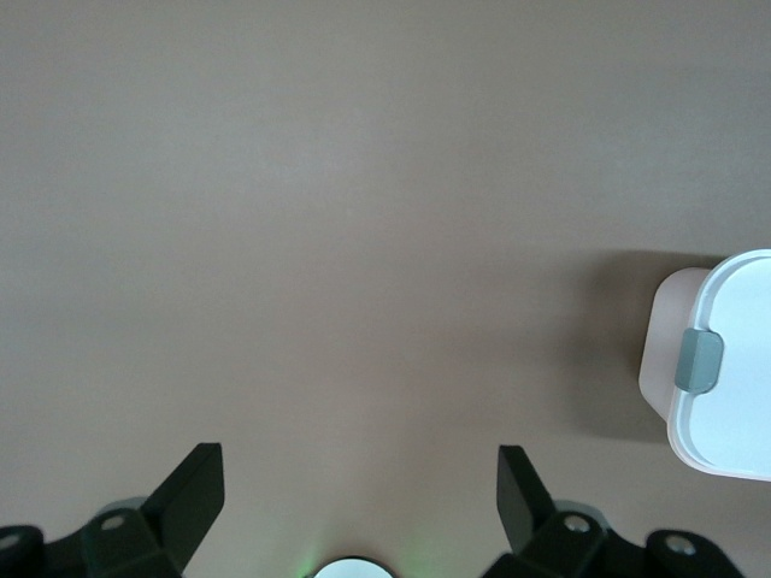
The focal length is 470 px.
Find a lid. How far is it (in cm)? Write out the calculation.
Position in the image: (721, 402)
Endpoints: (719, 265), (719, 473)
Apparent span = 473 - 265 = 208 px
Actual span: about 22.4 cm
Distance from the camera = focal length * actual span / apparent span = 470 * 22.4 / 208 = 50.6 cm
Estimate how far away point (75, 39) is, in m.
0.60
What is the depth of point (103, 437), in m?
0.69
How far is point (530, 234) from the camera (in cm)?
61.2
